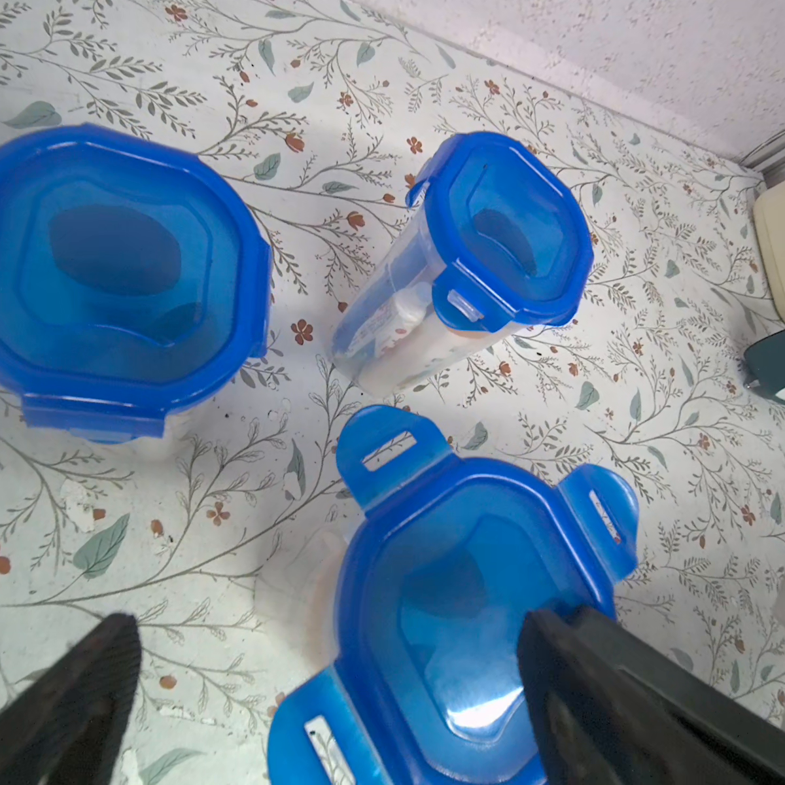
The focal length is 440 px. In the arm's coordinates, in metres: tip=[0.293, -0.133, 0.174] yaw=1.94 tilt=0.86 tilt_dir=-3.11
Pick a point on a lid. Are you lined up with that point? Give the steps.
Lid: at (72, 333)
Going straight down, the gripper lands at: (233, 584)
Gap right in the image ≈ -0.068 m
Gap up in the image ≈ 0.069 m
Image right, in the arm's axes = (cos(yaw), sin(yaw)) = (cos(1.94), sin(1.94)) = (-0.361, 0.933)
Image up, in the arm's axes = (-sin(yaw), cos(yaw)) = (-0.933, -0.361)
Move = gap right × image right + gap up × image up = -0.068 × (-0.361, 0.933) + 0.069 × (-0.933, -0.361) = (-0.040, -0.088) m
Goal = tip + move = (0.293, -0.133) + (-0.040, -0.088) = (0.253, -0.221) m
Distance to move = √((-0.040)² + (-0.088)²) = 0.097 m
Lined up (within 0.02 m)? 0.097 ≥ 0.02, so no
